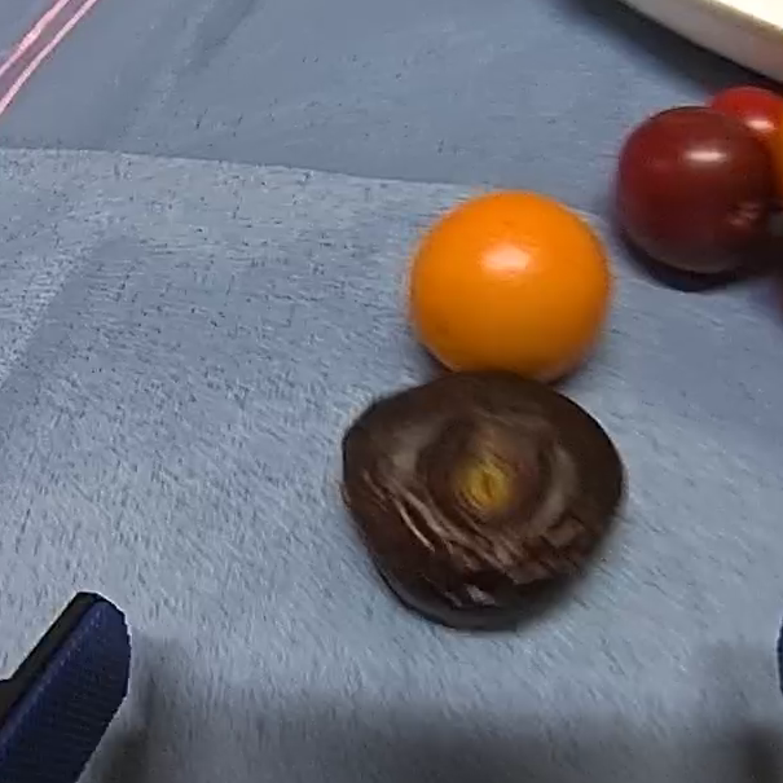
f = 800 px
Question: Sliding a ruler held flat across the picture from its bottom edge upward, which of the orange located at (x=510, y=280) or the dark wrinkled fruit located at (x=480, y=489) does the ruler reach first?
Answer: The dark wrinkled fruit.

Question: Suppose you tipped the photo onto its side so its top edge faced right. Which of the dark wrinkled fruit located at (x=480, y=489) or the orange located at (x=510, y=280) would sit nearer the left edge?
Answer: The dark wrinkled fruit.

